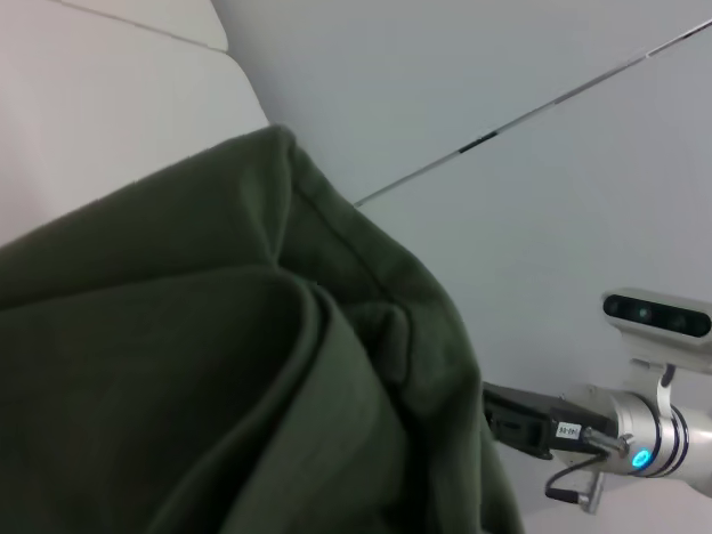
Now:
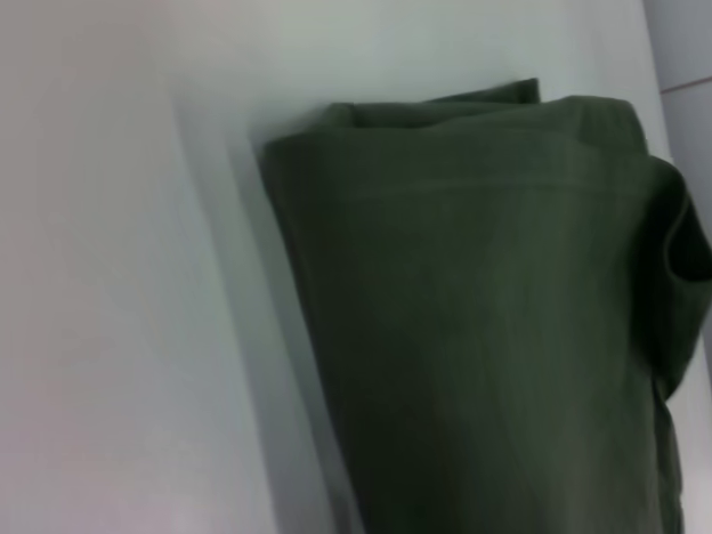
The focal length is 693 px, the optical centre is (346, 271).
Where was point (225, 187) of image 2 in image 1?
out of view
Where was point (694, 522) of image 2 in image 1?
out of view
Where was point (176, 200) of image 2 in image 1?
out of view
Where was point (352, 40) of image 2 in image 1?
out of view
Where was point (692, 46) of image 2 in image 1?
[334, 179]
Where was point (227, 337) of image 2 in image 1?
out of view
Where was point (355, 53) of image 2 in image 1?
out of view
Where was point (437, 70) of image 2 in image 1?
out of view
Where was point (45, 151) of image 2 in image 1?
out of view
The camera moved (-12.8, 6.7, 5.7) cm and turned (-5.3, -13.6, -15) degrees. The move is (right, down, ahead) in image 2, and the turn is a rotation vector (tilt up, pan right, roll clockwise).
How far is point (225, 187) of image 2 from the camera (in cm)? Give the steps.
Same point in image 1: out of view, so can't triangulate
Depth ~ 18.7 cm
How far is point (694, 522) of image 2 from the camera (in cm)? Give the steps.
Same point in image 1: out of view, so can't triangulate
Depth ~ 52.6 cm
